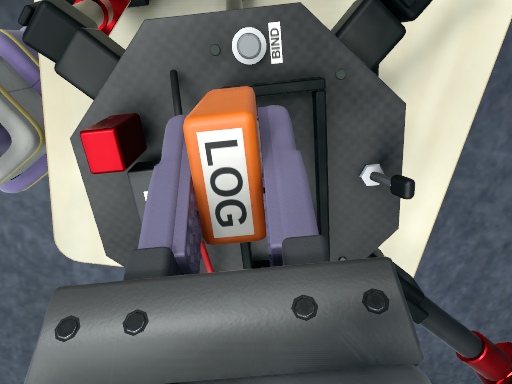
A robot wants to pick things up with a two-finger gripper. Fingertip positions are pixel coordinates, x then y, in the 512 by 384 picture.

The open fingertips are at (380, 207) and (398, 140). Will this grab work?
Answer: Yes

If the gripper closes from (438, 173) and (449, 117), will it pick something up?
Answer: No

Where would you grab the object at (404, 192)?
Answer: [[378, 200], [383, 148]]

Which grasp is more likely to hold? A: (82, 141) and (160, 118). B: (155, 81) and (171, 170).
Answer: A

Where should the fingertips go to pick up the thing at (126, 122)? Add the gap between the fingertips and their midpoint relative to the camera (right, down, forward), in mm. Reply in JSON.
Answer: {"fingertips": [[77, 148], [172, 129]], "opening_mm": 55, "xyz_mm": [-72, -29, 197]}

